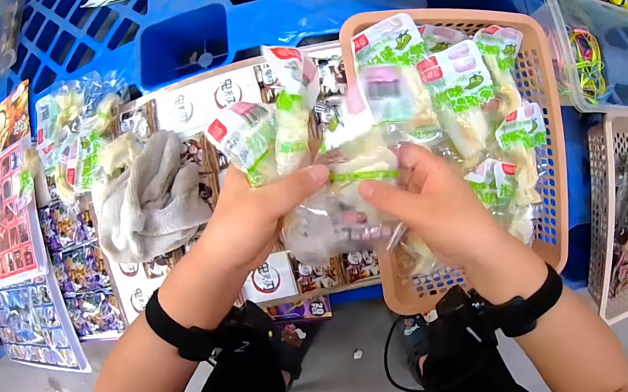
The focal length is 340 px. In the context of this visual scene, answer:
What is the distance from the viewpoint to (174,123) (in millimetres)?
421

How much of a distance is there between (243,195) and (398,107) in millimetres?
129

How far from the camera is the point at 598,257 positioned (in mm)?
381

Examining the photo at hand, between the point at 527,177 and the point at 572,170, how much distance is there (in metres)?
0.167

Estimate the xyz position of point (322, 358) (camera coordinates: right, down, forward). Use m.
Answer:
(0.012, 0.313, 0.599)

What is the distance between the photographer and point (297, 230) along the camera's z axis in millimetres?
432

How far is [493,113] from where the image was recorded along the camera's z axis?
0.355 meters

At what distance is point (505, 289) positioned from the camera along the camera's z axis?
0.217 metres

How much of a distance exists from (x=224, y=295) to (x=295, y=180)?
107 mm

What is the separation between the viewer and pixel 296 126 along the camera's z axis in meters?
0.229

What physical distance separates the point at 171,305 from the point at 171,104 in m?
0.289

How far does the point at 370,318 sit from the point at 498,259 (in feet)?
1.387

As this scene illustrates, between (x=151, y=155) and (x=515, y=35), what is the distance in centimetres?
47.1

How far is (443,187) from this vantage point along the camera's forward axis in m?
0.229

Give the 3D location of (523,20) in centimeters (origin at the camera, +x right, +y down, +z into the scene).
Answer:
(23.8, -22.8, 30.8)

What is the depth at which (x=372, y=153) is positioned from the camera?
251 millimetres

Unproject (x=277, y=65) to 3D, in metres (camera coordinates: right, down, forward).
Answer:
(-0.023, -0.080, 0.194)

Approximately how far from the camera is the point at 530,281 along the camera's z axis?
212 mm
